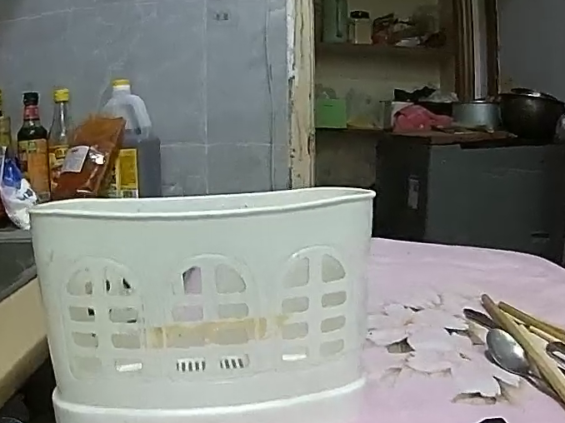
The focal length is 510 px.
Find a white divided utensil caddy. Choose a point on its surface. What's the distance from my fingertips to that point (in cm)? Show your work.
Where the fingertips would meet: pixel (243, 410), depth ≈ 13.1 cm
White divided utensil caddy: pixel (192, 313), depth ≈ 24.6 cm
Ahead = object depth − fingertip depth = 24.6 − 13.1 = 11.5 cm
Right of the fingertips ≈ -2.5 cm
Down from the fingertips ≈ -1.7 cm
Distance = √(ahead² + right² + down²) = √(11.5² + (-2.5)² + (-1.7)²) = 11.9 cm
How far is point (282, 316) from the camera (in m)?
0.26
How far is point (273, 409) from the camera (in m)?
0.26
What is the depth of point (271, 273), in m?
0.25
